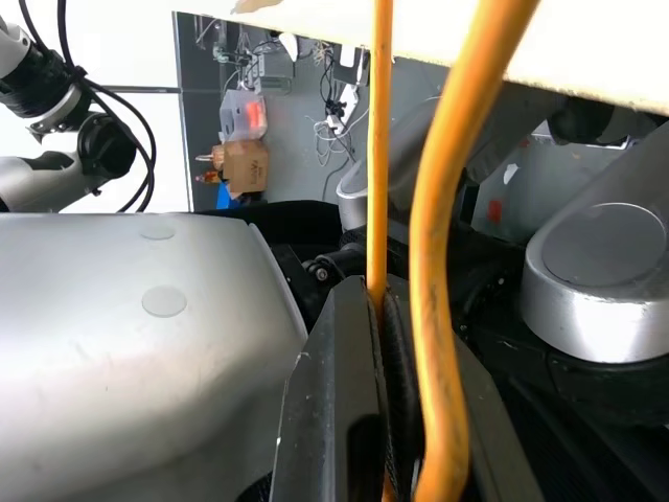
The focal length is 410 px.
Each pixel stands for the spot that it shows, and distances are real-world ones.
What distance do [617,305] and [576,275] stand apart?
2.4cm

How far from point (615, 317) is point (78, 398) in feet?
0.798

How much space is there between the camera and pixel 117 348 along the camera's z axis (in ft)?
0.547

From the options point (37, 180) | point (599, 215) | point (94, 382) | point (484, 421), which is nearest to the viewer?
point (484, 421)

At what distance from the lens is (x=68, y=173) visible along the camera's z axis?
15.30 inches

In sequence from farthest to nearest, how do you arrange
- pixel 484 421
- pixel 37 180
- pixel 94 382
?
pixel 37 180 > pixel 94 382 > pixel 484 421

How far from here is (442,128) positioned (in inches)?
2.13

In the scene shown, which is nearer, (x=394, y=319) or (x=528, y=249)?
(x=394, y=319)

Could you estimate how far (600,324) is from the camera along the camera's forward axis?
0.209m

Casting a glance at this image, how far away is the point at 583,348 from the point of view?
0.219 meters

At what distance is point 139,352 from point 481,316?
8.17 inches

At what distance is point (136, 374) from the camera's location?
0.163 m

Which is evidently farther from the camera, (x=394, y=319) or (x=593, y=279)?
(x=593, y=279)

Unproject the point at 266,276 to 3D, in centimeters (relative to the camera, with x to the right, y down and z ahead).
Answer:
(-3.4, 1.3, 22.5)

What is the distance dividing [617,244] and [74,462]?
0.264 m

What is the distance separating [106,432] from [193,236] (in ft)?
0.360

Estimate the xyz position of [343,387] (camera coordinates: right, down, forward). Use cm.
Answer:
(0.2, 2.0, 6.1)

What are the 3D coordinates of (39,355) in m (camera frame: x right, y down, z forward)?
(-0.114, 0.041, 0.161)

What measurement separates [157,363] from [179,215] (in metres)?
0.109

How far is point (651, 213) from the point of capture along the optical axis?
8.22 inches

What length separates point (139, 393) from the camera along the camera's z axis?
16.1 centimetres

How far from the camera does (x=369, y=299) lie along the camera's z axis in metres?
0.081

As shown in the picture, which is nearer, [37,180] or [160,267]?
[160,267]
